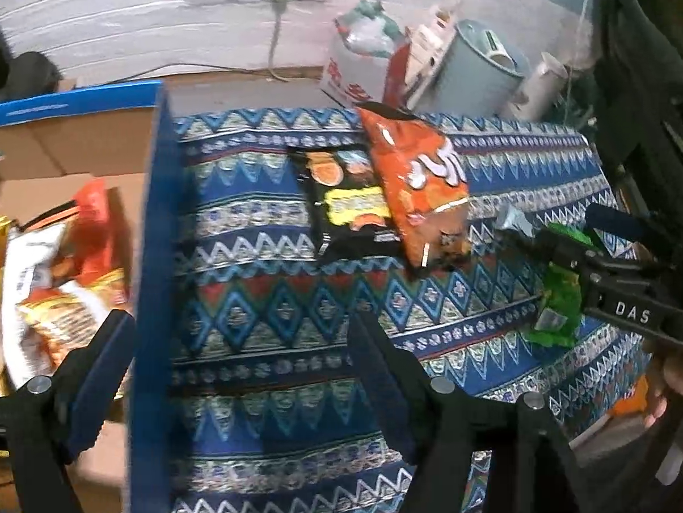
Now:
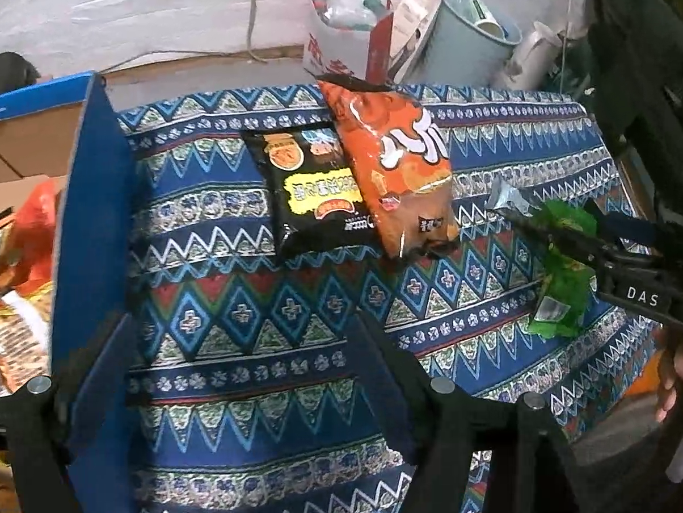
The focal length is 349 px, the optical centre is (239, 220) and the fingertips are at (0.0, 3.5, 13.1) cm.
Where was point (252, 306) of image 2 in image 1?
[293, 305]
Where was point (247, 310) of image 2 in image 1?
[289, 308]
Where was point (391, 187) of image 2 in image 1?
[417, 205]
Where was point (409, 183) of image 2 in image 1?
[432, 202]
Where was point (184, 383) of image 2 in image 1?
[228, 374]
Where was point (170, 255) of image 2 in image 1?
[217, 257]
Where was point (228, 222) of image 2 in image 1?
[272, 229]
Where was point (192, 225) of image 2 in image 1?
[239, 230]
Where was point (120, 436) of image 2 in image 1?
[161, 426]
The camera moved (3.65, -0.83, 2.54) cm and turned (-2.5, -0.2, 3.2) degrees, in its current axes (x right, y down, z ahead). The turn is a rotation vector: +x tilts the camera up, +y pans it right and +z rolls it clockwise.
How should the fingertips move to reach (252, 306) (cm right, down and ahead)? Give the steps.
In image 1: (293, 305)
Lens distortion: small
Without the rotation = (293, 305) rotated by (2.5, 0.2, -3.2) degrees = (298, 286)
Disparity in x = 298 - 252 = 46 px
Pixels from centre = 298 - 239 = 59 px
Depth = (focal length * move right - pixels from centre * move ahead) / disparity = (349 * 3.65 - 59 * 2.54) / 46 = (1273.85 - 149.86) / 46 = 1123.99 / 46 = 24.4 cm
Right of the camera = (x - centre x) * depth / focal length = (252 - 239) * 24.4 / 349 = 0.9 cm
Down from the camera = (y - centre y) * depth / focal length = (306 - 220) * 24.4 / 349 = 6.0 cm
Offset = (right, down, depth) - fingertips = (0.9, 6.0, 24.4) - (0.0, 3.5, 13.1) = (0.9, 2.5, 11.3) cm
Between the fingers? no
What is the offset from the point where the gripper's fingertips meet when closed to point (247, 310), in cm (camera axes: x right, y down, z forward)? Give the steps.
In image 1: (289, 308)
Lens distortion: small
Without the rotation = (289, 308) rotated by (2.5, 0.2, -3.2) degrees = (294, 289)
Disparity in x = 294 - 247 = 47 px
Pixels from centre = 294 - 239 = 55 px
Depth = (focal length * move right - pixels from centre * move ahead) / disparity = (349 * 3.65 - 55 * 2.54) / 47 = (1273.85 - 139.7) / 47 = 1134.15 / 47 = 24.1 cm
Right of the camera = (x - centre x) * depth / focal length = (247 - 239) * 24.1 / 349 = 0.6 cm
Down from the camera = (y - centre y) * depth / focal length = (310 - 220) * 24.1 / 349 = 6.2 cm
Offset = (right, down, depth) - fingertips = (0.6, 6.2, 24.1) - (0.0, 3.5, 13.1) = (0.6, 2.7, 11.0) cm
Between the fingers? no
